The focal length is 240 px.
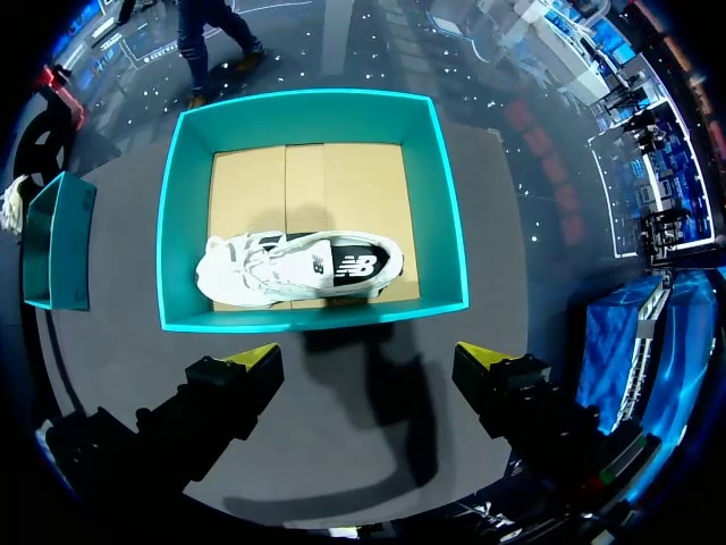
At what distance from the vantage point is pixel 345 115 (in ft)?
1.030

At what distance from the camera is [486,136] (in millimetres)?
476

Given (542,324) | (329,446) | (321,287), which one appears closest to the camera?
(321,287)

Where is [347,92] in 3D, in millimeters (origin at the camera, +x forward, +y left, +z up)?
(265, 27, 227)

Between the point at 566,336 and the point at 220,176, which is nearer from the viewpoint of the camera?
the point at 220,176

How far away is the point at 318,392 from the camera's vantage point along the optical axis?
1.172 ft

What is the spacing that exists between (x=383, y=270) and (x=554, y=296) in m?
1.644

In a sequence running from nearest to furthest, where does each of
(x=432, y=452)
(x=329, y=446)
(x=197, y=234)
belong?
1. (x=197, y=234)
2. (x=329, y=446)
3. (x=432, y=452)

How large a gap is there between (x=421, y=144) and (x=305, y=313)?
29.7cm

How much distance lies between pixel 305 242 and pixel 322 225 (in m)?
0.112

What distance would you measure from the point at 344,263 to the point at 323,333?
0.403 feet

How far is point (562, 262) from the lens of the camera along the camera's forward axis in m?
1.250

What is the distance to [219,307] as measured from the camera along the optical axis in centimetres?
33.5

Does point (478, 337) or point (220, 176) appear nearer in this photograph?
point (220, 176)

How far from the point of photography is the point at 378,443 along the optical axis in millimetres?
365

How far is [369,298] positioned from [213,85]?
611 mm

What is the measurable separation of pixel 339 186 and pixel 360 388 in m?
0.344

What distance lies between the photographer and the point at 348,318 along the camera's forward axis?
0.245 metres

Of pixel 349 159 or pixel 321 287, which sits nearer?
pixel 321 287

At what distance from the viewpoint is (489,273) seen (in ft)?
1.432

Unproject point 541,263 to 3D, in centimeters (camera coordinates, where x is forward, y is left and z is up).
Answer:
(119.7, -106.1, -1.2)

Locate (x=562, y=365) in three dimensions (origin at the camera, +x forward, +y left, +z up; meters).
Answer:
(1.305, -1.529, -0.813)

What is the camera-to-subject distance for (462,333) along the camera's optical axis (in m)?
0.414
